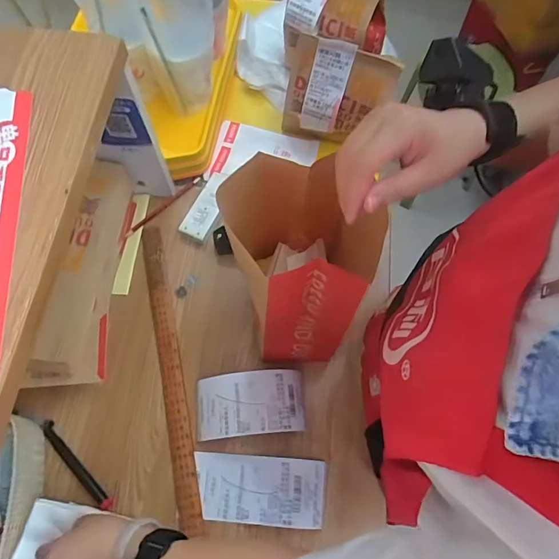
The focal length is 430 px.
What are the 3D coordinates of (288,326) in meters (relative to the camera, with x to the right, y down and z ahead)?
(0.010, 0.052, 0.482)

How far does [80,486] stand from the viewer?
0.557m

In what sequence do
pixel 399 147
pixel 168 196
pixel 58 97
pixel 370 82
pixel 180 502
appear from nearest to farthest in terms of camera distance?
1. pixel 399 147
2. pixel 58 97
3. pixel 180 502
4. pixel 370 82
5. pixel 168 196

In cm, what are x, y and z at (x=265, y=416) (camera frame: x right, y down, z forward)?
(-1.8, 17.5, 55.4)

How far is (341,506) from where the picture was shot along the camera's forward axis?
56.4 centimetres

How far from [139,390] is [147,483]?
4.80 inches

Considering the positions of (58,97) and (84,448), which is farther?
(84,448)

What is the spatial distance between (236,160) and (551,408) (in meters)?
0.628

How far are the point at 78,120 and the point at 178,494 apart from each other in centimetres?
45.7

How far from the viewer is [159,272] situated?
2.194 ft

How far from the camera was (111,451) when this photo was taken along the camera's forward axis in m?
0.578

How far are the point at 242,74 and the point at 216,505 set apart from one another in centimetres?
69.6

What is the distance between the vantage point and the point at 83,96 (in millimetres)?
431

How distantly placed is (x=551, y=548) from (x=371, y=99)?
1.947ft

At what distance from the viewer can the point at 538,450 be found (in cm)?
20.0

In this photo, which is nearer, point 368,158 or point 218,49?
point 368,158

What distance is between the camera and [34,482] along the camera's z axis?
20.88 inches

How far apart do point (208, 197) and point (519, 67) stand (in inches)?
38.86

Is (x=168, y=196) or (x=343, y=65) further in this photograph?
(x=168, y=196)

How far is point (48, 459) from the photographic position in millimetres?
568

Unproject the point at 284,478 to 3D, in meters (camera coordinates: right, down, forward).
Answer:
(0.006, 0.257, 0.557)

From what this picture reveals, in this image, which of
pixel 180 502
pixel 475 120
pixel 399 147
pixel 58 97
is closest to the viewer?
pixel 399 147

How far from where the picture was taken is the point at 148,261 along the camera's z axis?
0.672m
